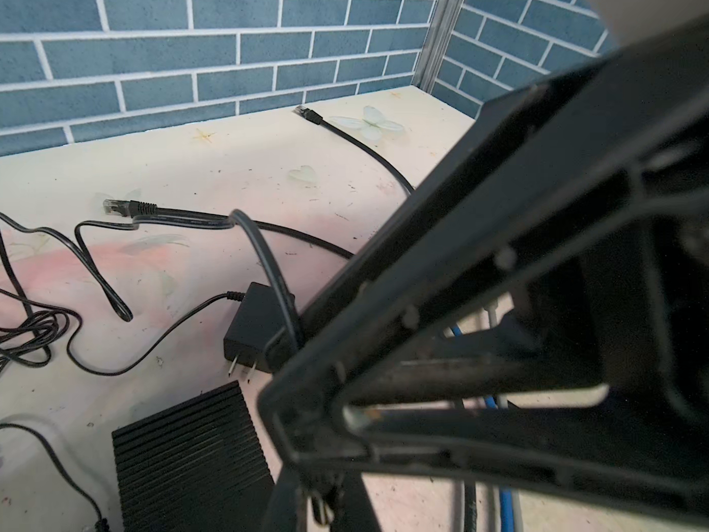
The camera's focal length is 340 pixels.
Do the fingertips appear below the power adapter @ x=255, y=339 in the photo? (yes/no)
yes

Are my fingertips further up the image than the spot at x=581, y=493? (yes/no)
yes

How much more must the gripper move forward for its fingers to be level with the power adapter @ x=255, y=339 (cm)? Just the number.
11.5

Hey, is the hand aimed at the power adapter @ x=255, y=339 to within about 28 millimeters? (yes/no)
no

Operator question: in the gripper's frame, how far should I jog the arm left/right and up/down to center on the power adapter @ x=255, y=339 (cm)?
3.7 to the left / 5.8 down

